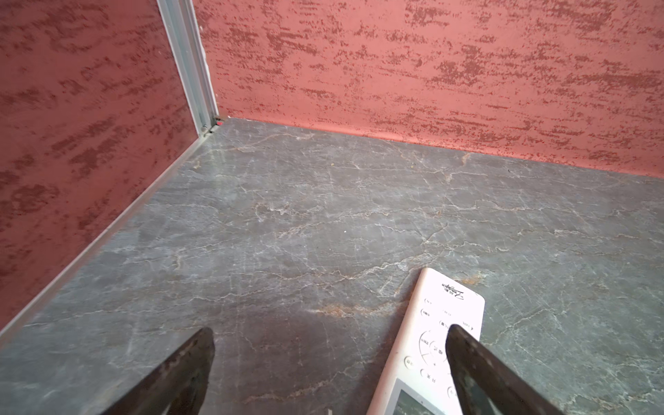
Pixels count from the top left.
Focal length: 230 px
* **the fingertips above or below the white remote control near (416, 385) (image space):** Above
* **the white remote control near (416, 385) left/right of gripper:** Right
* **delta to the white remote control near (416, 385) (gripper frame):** Right: 58 mm, down: 80 mm, forward: 26 mm
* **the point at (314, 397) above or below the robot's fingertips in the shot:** Below
